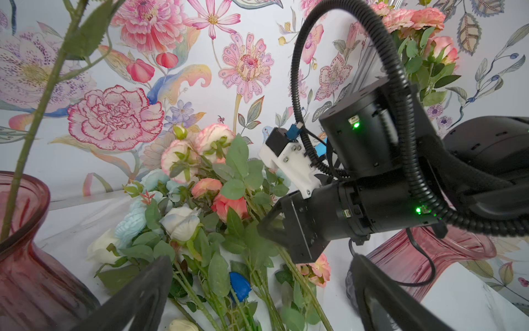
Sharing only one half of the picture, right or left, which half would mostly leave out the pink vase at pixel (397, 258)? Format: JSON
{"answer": "left"}
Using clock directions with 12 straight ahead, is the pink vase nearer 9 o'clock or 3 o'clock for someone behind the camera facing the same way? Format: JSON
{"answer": "3 o'clock"}
